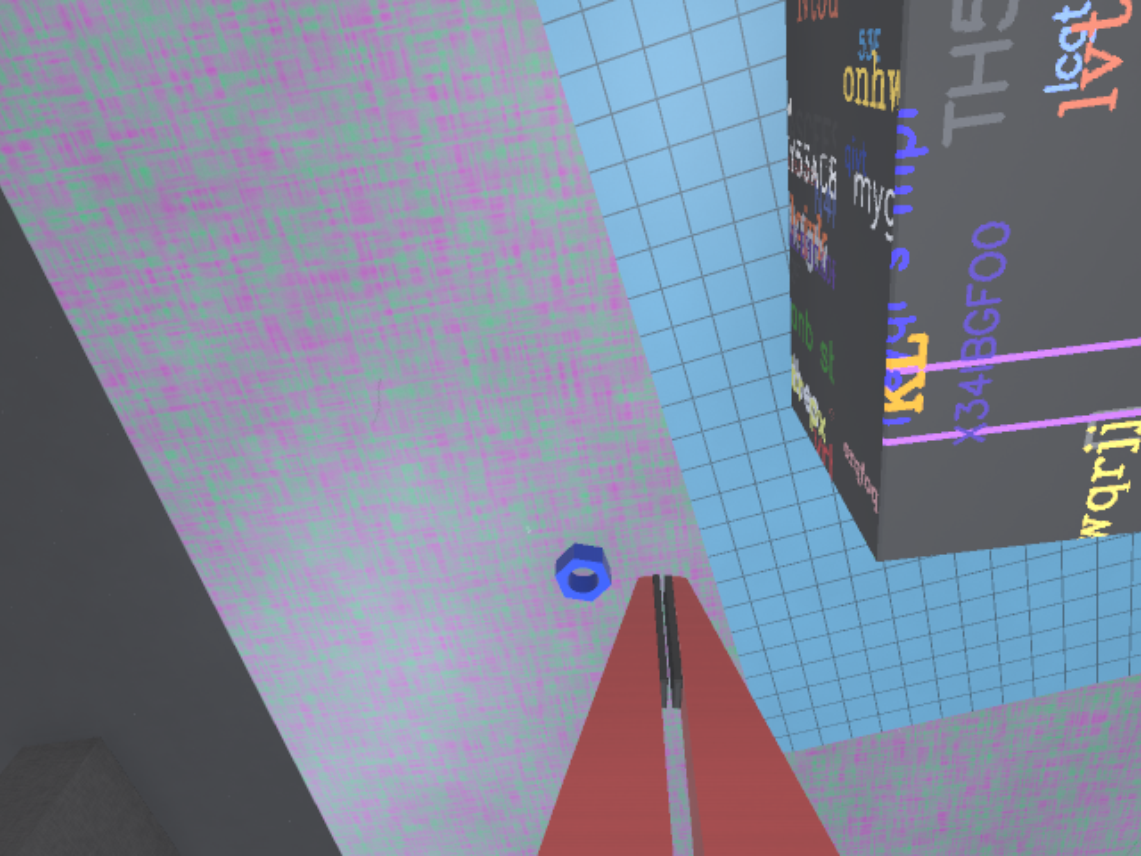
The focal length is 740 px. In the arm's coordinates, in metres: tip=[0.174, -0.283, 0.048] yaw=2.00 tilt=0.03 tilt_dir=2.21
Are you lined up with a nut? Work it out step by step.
Nut: pixel (583, 584)
Going straight down, the gripper lands at: (634, 366)
Gap right in the picture ≈ -0.017 m
Gap up in the picture ≈ -0.091 m
Picture right, in the arm's axes = (cos(yaw), sin(yaw)) = (cos(2.00), sin(2.00)) = (-0.416, 0.909)
Picture up, in the arm's axes = (-sin(yaw), cos(yaw)) = (-0.909, -0.416)
Move = gap right × picture right + gap up × picture up = -0.017 × (-0.416, 0.909) + (-0.091) × (-0.909, -0.416) = (0.090, 0.022) m
Goal = tip + move = (0.174, -0.283) + (0.090, 0.022) = (0.264, -0.261) m
Distance to move = √(0.090² + 0.022²) = 0.093 m
Lined up (within 0.02 m)? 0.093 ≥ 0.02, so no
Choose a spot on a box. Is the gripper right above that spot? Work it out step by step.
Box: pixel (1081, 263)
Going straight down, the gripper lands at: (634, 366)
Gap right in the picture ≈ 0.085 m
Gap up in the picture ≈ 0.060 m
Picture right, in the arm's axes = (cos(yaw), sin(yaw)) = (cos(2.00), sin(2.00)) = (-0.416, 0.909)
Picture up, in the arm's axes = (-sin(yaw), cos(yaw)) = (-0.909, -0.416)
Move = gap right × picture right + gap up × picture up = 0.085 × (-0.416, 0.909) + 0.060 × (-0.909, -0.416) = (-0.090, 0.052) m
Goal = tip + move = (0.174, -0.283) + (-0.090, 0.052) = (0.084, -0.231) m
Distance to move = √((-0.090)² + 0.052²) = 0.104 m
Lined up (within 0.02 m)? 0.104 ≥ 0.02, so no
